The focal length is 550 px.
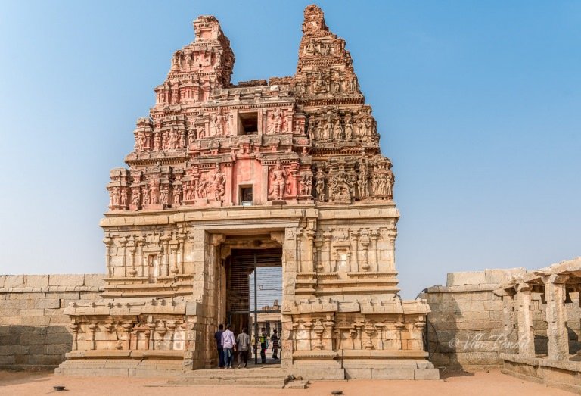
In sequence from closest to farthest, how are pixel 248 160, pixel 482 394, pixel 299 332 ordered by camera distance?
pixel 482 394, pixel 299 332, pixel 248 160

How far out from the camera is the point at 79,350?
17094 millimetres

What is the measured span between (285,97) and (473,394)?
1169 cm

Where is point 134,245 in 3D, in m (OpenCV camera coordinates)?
(-5.50, 1.68, 19.45)

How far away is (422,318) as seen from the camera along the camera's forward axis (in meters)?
15.8

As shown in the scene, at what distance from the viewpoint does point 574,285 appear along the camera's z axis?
1564 cm

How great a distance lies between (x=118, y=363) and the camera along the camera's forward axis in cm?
1667

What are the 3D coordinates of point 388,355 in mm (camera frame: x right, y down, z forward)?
(2805, 4505, 15820)

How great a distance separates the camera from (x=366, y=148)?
786 inches

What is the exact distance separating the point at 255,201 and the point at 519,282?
8663 mm

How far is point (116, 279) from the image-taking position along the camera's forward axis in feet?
62.9

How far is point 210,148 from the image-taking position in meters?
19.5

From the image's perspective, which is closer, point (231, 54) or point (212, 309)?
point (212, 309)

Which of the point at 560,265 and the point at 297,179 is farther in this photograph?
the point at 297,179

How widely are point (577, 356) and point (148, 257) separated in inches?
545

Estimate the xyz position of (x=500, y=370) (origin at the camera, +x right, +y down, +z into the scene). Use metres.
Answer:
(6.84, 5.62, 18.00)

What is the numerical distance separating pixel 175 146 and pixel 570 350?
51.2 ft

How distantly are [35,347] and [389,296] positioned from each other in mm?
13188

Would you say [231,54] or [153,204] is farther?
[231,54]

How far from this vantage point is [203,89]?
22.8 m

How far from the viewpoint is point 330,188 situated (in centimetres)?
1909

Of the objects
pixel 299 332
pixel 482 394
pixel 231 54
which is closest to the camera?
pixel 482 394

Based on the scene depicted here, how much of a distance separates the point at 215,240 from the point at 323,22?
12.0m
